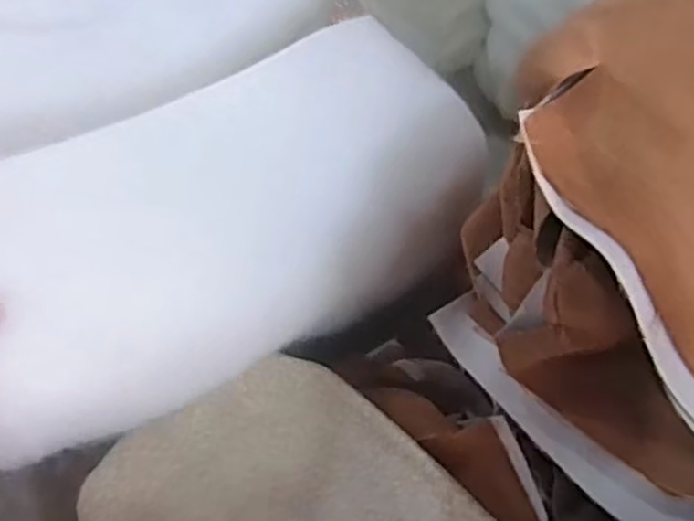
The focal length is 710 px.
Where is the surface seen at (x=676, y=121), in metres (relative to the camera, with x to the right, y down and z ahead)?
(0.200, -0.085, 0.434)

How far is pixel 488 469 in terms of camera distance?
0.537 metres

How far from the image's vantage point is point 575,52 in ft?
1.492

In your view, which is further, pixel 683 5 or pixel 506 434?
pixel 506 434

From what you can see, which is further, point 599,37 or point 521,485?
point 521,485

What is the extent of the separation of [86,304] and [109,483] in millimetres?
141

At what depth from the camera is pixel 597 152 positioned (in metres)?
0.425

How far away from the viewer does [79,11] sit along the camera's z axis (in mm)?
674

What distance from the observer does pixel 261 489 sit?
1.715 ft

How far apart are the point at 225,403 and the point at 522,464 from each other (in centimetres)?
23.0

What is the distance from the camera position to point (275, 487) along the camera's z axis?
0.523 m

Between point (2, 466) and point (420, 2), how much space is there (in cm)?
62.4

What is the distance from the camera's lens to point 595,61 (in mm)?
452

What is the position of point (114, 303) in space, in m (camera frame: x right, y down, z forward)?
(-0.160, 0.029, 0.483)

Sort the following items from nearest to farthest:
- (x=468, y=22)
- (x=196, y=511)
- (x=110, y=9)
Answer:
(x=196, y=511) < (x=110, y=9) < (x=468, y=22)

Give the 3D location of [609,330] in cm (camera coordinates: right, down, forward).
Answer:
(15.2, 4.0, 41.5)

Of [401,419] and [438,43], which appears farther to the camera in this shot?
[438,43]

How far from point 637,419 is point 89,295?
36.6 centimetres

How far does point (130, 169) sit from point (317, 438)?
0.799 ft

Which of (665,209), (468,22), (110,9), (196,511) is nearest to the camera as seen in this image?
(665,209)

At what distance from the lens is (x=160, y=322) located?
489 mm

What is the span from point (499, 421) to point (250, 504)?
0.644 ft

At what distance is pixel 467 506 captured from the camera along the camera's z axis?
1.687ft
